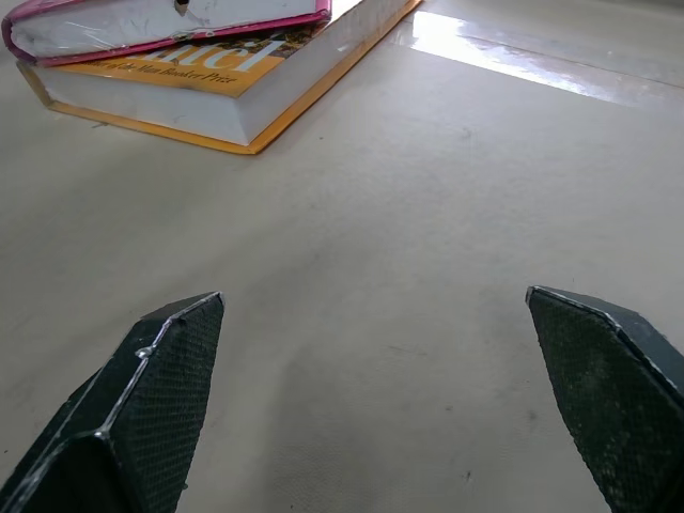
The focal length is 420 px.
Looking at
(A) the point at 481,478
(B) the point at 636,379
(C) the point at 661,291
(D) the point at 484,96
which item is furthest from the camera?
(D) the point at 484,96

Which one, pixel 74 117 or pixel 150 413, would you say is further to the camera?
pixel 74 117

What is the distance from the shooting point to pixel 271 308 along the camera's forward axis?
12.8cm

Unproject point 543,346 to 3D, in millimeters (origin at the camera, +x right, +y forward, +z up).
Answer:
(47, 95, -21)

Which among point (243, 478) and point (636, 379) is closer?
point (636, 379)

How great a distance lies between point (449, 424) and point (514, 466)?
0.053 feet

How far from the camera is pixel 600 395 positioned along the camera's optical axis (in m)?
0.072

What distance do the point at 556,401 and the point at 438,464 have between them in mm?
30

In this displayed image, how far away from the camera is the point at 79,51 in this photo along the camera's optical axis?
0.205 metres

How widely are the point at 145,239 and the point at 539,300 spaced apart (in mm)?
128

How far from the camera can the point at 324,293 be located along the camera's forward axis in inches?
5.13

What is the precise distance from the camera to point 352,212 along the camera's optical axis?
154 millimetres

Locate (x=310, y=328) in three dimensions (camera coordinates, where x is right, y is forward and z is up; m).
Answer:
(-0.007, 0.122, -0.021)

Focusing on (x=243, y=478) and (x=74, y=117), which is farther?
(x=74, y=117)

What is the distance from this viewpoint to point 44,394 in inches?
4.39

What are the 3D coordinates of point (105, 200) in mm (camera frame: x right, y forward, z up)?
(-92, 168, 23)

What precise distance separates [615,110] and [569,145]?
39 millimetres

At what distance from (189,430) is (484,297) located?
0.088 metres

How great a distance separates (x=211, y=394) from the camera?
111 millimetres

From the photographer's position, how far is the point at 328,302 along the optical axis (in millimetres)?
128

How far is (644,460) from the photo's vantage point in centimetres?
6.2

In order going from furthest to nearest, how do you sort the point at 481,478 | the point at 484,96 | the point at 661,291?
1. the point at 484,96
2. the point at 661,291
3. the point at 481,478

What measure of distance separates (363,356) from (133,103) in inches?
6.55
